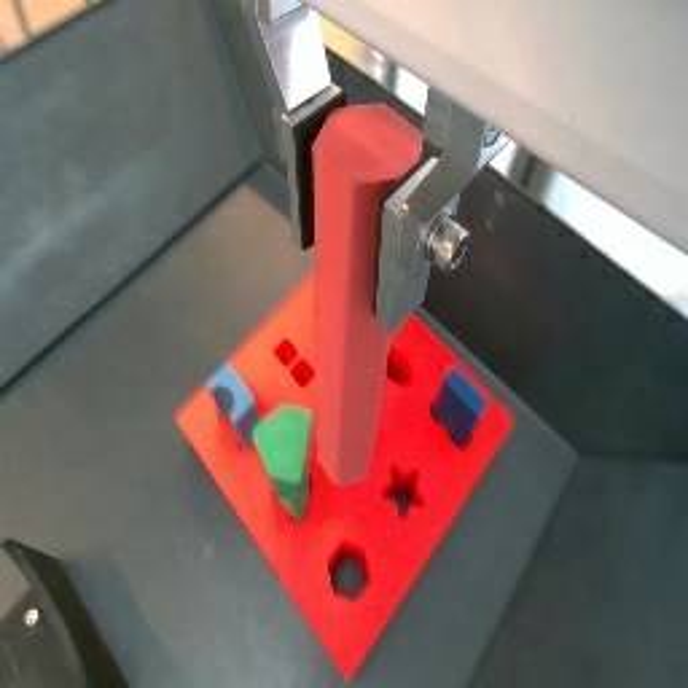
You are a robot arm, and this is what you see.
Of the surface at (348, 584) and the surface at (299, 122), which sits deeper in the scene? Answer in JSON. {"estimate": "surface at (348, 584)"}
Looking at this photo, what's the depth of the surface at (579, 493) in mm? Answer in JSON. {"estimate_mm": 410}
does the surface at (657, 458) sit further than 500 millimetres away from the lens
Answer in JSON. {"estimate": false}
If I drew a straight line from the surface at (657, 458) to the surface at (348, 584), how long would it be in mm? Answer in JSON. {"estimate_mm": 299}
